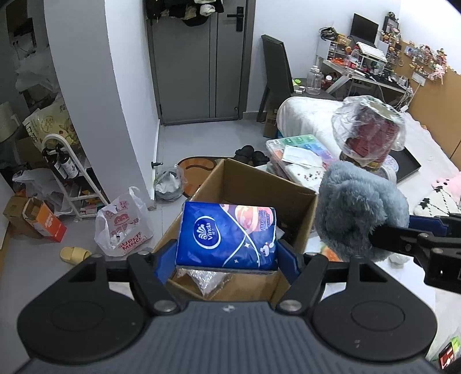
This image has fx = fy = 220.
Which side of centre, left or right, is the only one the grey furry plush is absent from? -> left
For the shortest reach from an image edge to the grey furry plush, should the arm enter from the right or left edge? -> right
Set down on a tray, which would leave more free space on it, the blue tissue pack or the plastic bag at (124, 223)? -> the blue tissue pack
